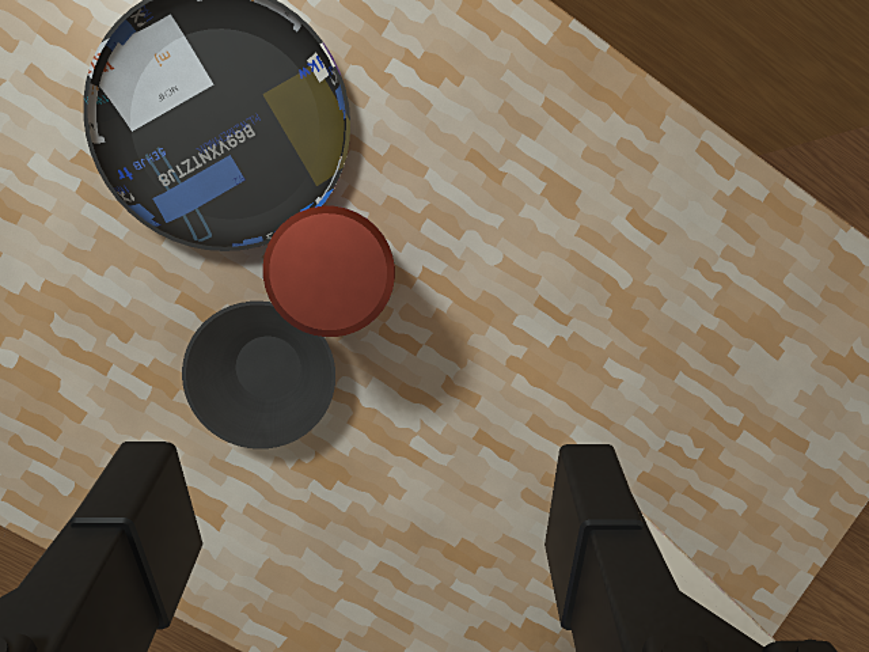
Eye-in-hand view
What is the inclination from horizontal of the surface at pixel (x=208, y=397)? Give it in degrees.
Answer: 50 degrees
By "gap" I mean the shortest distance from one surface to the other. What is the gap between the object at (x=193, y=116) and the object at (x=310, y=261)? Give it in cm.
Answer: 0.6 cm
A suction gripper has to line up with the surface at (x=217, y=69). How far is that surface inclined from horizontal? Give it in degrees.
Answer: 0 degrees
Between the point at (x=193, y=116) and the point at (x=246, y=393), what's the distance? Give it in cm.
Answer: 19.0 cm
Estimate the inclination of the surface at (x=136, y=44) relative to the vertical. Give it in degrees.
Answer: 61 degrees
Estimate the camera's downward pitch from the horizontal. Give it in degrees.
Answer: 82 degrees
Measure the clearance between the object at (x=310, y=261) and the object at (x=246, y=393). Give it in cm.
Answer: 0.6 cm
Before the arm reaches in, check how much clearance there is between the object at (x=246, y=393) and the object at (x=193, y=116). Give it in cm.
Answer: 3.6 cm
